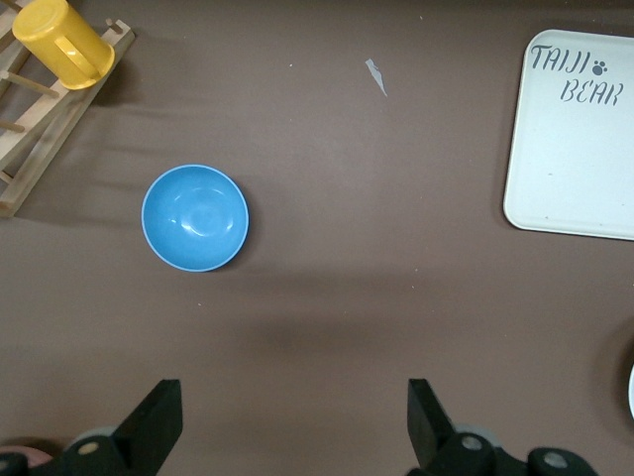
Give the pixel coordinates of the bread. This photo doesn't show any bread.
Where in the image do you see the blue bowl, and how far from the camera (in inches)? column 193, row 218, 20 inches
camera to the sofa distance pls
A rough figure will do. This image doesn't seem to have a sofa in it.
